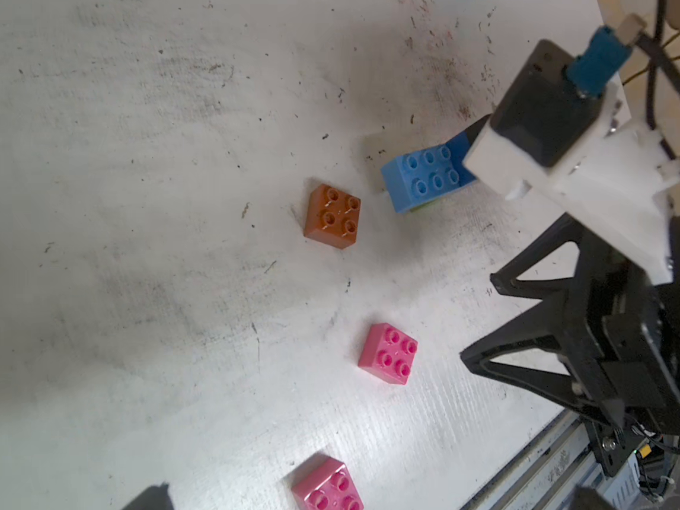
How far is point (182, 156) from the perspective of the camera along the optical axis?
252 mm

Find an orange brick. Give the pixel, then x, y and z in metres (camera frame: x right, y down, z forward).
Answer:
(332, 216), at (-0.003, -0.023, 0.267)

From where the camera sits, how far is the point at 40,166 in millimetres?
218

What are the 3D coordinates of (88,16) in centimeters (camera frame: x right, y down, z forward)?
(-14.0, -12.4, 24.4)

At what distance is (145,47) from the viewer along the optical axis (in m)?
0.255

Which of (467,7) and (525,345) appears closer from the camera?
(525,345)

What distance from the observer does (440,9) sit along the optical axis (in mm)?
395

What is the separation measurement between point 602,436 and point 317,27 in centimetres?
45.1

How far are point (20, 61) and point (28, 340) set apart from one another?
13.4cm

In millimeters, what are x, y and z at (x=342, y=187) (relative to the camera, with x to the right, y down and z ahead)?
(3, -46, 302)

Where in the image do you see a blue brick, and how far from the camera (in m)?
(425, 175), 0.264 m

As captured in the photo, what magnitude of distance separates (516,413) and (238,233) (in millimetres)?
283

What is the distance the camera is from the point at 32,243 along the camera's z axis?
0.685ft

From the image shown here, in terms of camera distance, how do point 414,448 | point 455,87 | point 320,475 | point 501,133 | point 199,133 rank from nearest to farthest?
point 501,133 → point 320,475 → point 199,133 → point 414,448 → point 455,87

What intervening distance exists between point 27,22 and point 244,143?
0.388 feet

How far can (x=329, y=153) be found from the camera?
11.92 inches

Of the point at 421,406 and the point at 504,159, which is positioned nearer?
the point at 504,159

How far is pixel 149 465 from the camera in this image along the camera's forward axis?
0.689 feet

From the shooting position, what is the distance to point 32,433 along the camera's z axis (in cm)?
19.2
